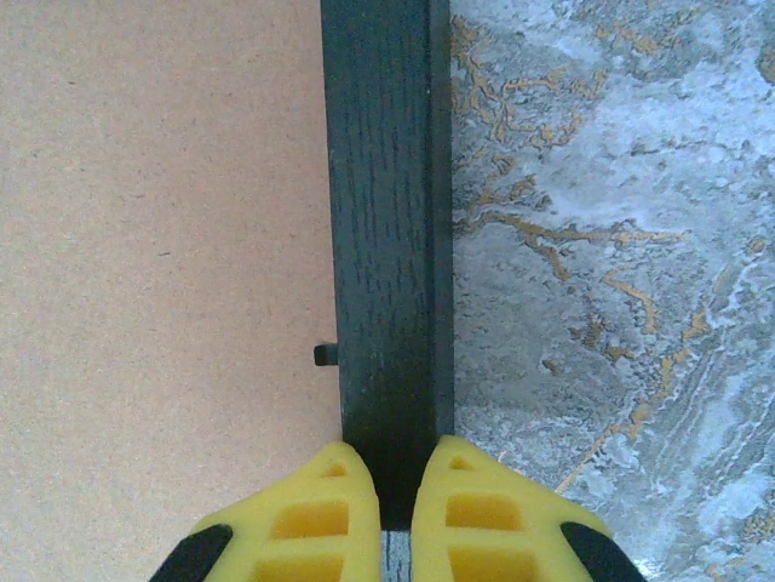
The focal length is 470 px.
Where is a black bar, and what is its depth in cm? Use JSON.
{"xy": [385, 47], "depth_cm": 8.2}
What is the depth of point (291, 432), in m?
0.12
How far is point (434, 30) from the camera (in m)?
0.08
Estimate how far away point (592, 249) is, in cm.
9.7
